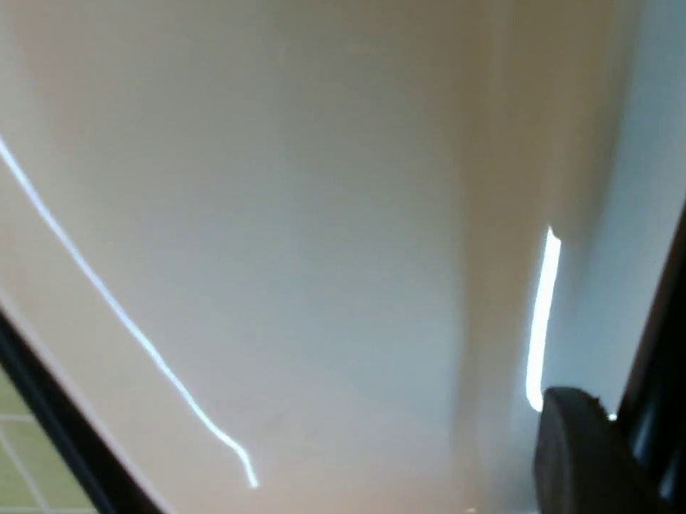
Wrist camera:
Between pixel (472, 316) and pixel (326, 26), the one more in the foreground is pixel (326, 26).
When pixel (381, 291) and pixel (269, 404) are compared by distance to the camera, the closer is pixel (381, 291).
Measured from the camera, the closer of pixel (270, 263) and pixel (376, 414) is pixel (270, 263).
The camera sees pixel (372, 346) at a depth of 17.1 centimetres.
